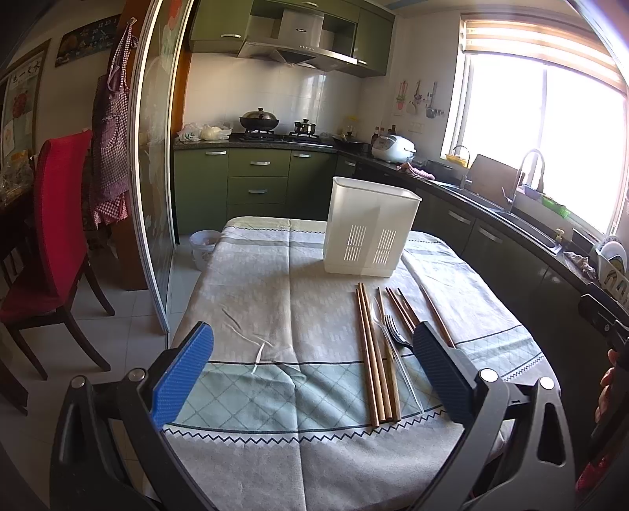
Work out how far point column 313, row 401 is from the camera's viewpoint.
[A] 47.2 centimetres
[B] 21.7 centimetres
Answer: [B] 21.7 centimetres
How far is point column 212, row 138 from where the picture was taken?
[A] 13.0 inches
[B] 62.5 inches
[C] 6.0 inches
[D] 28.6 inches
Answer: [B] 62.5 inches
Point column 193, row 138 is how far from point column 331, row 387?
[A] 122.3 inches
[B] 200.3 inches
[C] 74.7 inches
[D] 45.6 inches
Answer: [C] 74.7 inches
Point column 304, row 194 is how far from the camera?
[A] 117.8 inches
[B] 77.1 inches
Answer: [B] 77.1 inches
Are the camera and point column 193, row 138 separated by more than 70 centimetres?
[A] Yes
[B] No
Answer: [A] Yes
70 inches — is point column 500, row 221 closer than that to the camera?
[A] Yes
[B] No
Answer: [A] Yes
